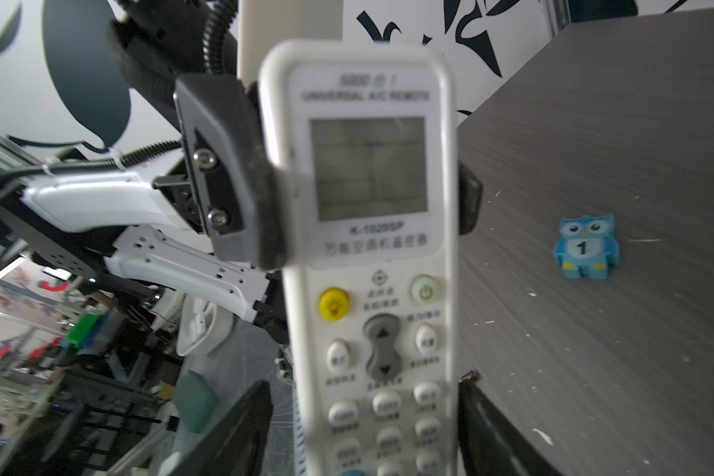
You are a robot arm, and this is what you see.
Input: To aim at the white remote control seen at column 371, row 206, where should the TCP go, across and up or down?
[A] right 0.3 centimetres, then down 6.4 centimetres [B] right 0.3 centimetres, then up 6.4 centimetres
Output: [B] right 0.3 centimetres, then up 6.4 centimetres
